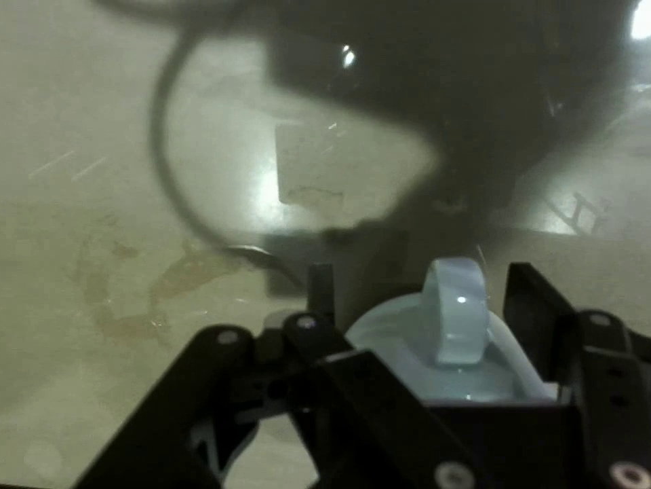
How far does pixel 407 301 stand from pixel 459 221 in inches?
1.43

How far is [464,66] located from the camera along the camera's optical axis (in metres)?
0.163

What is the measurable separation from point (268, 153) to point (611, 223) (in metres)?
0.130

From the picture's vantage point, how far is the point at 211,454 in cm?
9.6

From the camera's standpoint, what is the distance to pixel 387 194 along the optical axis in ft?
0.598

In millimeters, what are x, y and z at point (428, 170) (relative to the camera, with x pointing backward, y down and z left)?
(-178, -26, -37)

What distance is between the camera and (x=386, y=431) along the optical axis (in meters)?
0.079

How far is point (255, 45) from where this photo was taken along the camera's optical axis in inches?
6.39

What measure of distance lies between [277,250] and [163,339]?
66mm

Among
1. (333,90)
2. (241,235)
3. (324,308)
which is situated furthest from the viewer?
(241,235)

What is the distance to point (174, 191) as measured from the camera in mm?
184

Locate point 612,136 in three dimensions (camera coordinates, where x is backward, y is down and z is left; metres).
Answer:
(-0.171, -0.038, -0.099)

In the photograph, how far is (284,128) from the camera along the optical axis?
17.3 cm

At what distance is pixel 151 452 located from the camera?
0.083 m

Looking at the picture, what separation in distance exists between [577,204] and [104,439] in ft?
0.758

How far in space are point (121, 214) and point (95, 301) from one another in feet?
0.138

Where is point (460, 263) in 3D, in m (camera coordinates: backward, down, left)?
(-0.138, 0.005, -0.038)

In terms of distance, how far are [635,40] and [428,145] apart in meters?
0.072

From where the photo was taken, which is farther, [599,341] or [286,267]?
[286,267]

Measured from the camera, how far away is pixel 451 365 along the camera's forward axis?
0.138 m

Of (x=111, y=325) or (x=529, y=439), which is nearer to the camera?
(x=529, y=439)

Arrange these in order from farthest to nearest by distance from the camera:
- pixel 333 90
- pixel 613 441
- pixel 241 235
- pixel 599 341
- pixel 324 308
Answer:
pixel 241 235 → pixel 333 90 → pixel 324 308 → pixel 599 341 → pixel 613 441

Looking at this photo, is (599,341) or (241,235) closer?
(599,341)
